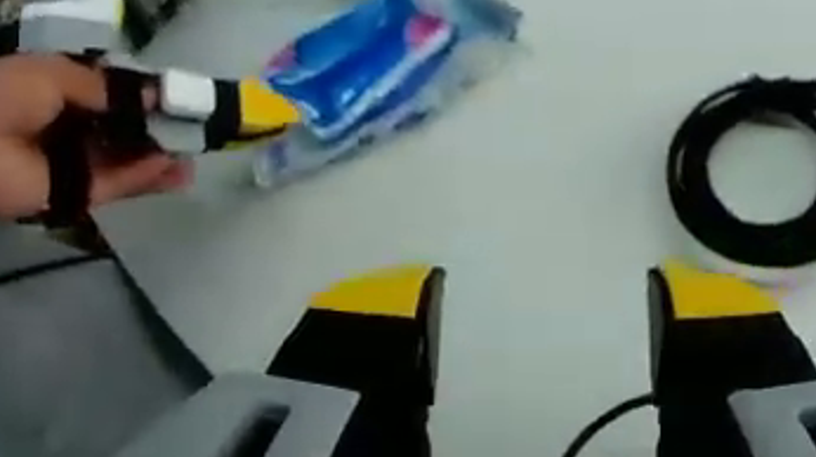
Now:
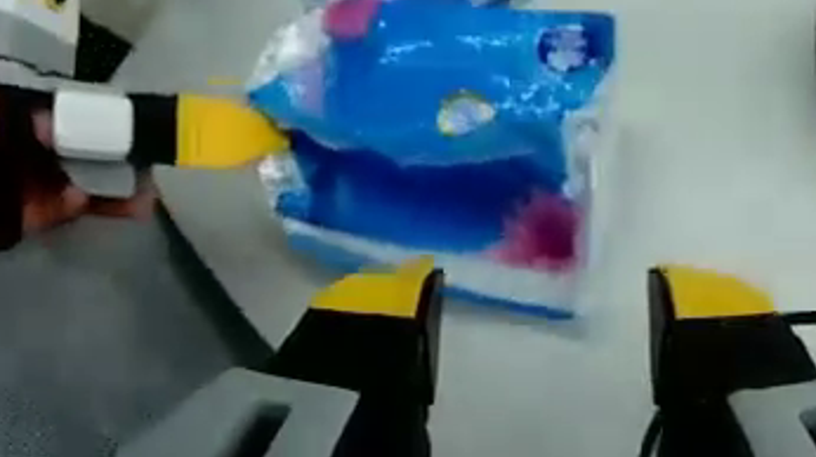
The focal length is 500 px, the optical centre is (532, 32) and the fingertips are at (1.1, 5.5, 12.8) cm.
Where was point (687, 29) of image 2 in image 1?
[566, 147]
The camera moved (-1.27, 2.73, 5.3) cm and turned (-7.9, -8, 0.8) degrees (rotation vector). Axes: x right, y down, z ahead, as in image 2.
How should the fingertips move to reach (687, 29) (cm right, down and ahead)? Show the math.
Match in image 1: (566, 147)
Lens distortion: too large to triangulate
Estimated depth ~ 22.0 cm
Right of the camera ~ 7.0 cm
Down from the camera ~ -0.1 cm
Offset = (right, down, depth) - fingertips = (7.0, -0.1, 22.0) - (1.1, 5.5, 12.8) = (5.9, -5.6, 9.2) cm
Between the fingers? no
